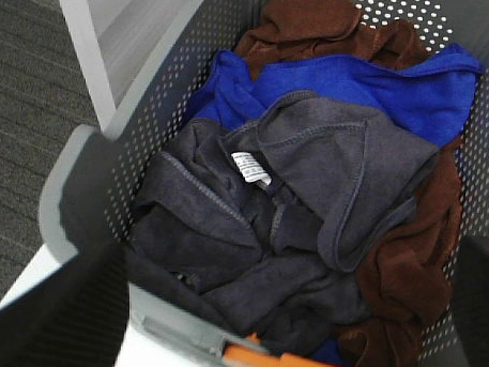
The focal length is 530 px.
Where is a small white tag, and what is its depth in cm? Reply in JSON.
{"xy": [250, 167], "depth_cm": 40.4}
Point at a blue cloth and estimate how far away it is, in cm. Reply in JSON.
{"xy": [399, 91], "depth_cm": 50.7}
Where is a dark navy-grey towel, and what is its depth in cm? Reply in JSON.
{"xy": [292, 193], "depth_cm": 42.5}
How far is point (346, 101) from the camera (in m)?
0.512
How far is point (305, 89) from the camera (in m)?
0.503
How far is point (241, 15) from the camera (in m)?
0.525
